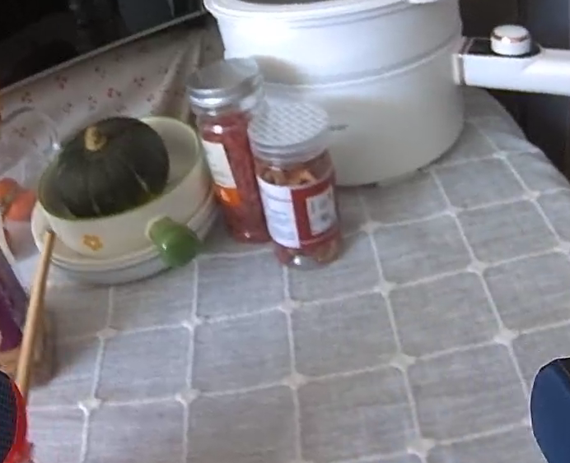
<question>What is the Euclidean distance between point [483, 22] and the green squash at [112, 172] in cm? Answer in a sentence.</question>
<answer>They're about 45.4 cm apart.</answer>
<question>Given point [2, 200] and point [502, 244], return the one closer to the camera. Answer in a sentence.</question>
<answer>Pretty sure it's point [502, 244].</answer>
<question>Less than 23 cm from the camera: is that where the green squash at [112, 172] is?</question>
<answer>No.</answer>
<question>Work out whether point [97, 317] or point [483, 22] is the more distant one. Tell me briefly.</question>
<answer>point [483, 22]</answer>
